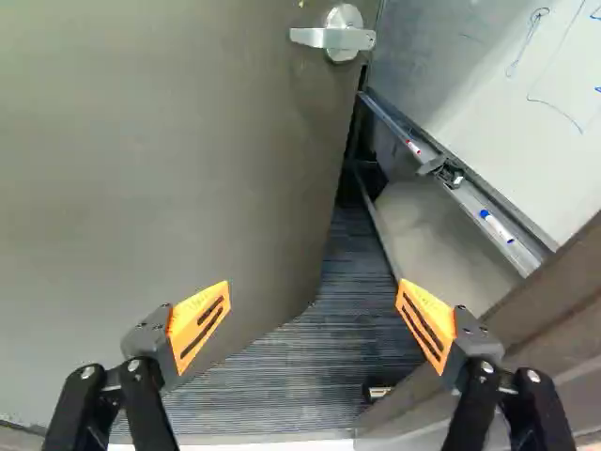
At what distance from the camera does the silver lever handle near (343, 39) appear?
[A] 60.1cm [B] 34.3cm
B
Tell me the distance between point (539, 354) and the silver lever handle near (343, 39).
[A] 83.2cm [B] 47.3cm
B
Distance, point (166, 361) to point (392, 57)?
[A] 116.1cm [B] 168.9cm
B
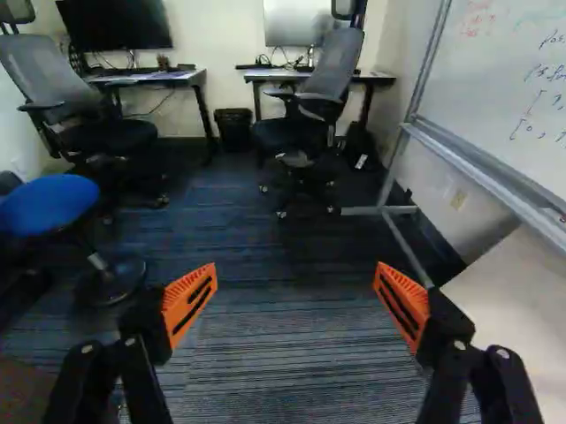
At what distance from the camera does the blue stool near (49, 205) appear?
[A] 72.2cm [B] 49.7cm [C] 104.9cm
A
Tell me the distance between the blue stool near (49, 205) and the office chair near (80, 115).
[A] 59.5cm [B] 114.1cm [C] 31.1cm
B
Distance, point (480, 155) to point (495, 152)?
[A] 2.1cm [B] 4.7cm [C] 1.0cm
B
